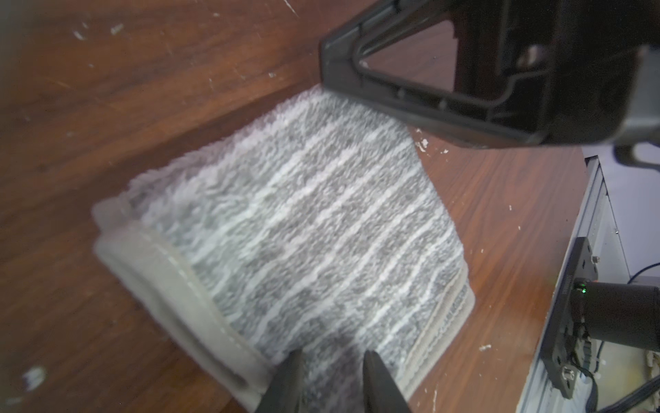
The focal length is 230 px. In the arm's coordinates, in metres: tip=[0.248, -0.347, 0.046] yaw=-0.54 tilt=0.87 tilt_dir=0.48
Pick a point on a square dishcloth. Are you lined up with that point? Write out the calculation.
Square dishcloth: pixel (286, 221)
Where the gripper would land if lowered straight down: (330, 347)
Gap right in the image: about -0.023 m
Gap up in the image: about 0.046 m
Image right, in the arm's axes = (cos(yaw), sin(yaw)) = (cos(-0.54), sin(-0.54)) = (0.858, -0.514)
Image up, in the arm's axes = (-sin(yaw), cos(yaw)) = (0.514, 0.858)
Move = gap right * image right + gap up * image up = -0.023 * (0.858, -0.514) + 0.046 * (0.514, 0.858) = (0.004, 0.051) m
Goal = tip + move = (0.248, -0.347) + (0.004, 0.051) = (0.252, -0.296) m
Distance to move = sqrt(0.004^2 + 0.051^2) = 0.051 m
Lined up (within 0.02 m)? 0.051 >= 0.02, so no
